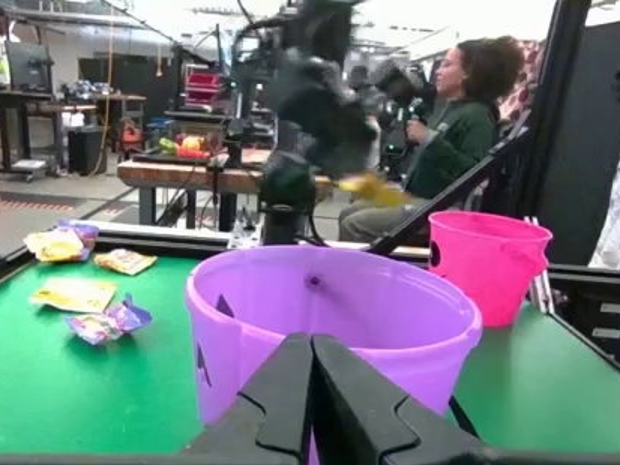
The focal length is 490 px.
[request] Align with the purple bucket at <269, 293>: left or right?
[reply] left
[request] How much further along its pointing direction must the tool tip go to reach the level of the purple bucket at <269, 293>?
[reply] 253mm
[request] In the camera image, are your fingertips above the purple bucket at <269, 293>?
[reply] no
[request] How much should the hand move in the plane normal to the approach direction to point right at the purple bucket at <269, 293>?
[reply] 12mm left / 87mm down
